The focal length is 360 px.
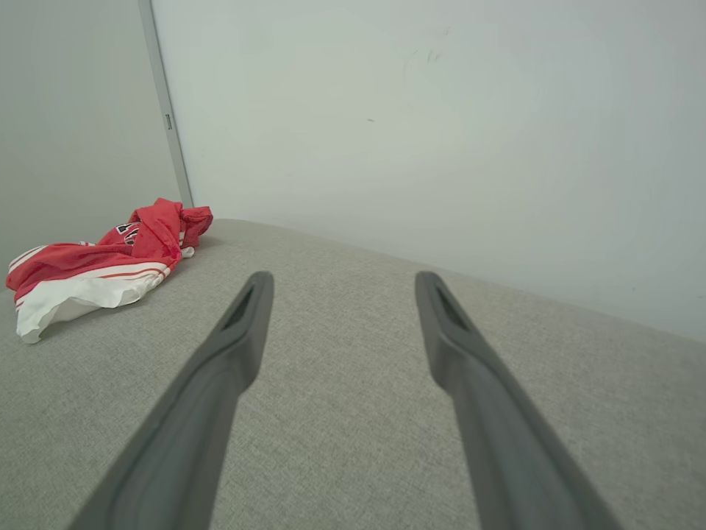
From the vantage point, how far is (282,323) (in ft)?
1.13

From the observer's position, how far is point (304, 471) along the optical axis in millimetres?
215

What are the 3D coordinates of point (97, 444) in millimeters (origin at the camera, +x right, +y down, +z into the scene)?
(-175, 123, 235)

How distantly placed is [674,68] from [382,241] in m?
0.46

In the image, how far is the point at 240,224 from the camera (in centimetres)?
65.2

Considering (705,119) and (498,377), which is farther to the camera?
(705,119)

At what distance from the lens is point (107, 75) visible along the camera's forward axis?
2.510 feet

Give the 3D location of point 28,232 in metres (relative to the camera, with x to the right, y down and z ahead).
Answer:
(-0.688, -0.068, 0.719)

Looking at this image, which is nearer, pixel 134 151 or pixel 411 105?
pixel 411 105

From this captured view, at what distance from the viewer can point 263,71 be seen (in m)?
0.71

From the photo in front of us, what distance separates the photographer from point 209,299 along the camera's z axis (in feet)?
1.27

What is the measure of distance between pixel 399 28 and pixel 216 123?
506 mm

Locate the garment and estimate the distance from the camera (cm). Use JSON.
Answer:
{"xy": [99, 269], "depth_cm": 41.0}

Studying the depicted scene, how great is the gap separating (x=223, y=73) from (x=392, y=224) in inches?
20.11

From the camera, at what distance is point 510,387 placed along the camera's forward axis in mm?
71

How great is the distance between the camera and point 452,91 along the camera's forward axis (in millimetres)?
527

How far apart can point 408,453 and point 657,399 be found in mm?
191

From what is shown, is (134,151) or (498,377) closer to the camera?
(498,377)
